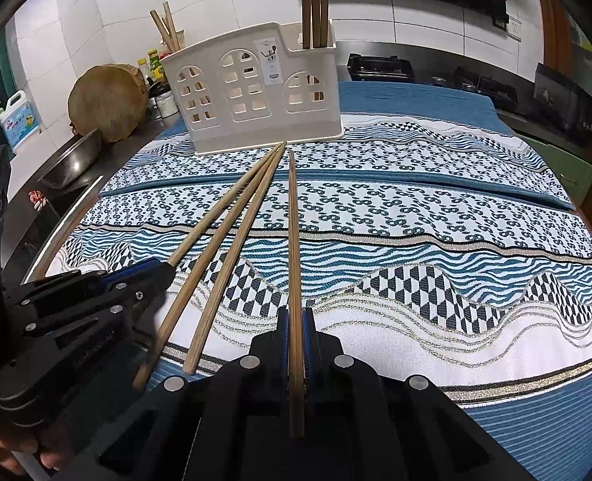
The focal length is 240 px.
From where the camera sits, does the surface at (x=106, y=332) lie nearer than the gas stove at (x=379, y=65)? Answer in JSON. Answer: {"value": true}
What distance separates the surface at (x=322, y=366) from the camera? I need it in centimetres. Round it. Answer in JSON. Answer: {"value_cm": 8}
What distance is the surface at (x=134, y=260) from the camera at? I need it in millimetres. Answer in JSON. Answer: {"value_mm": 182}
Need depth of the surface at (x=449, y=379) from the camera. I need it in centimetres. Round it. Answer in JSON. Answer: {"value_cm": 9}
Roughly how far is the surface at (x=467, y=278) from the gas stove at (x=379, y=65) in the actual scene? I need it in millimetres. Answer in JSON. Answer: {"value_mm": 770}
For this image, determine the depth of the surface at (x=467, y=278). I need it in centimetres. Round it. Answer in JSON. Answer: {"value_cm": 13}
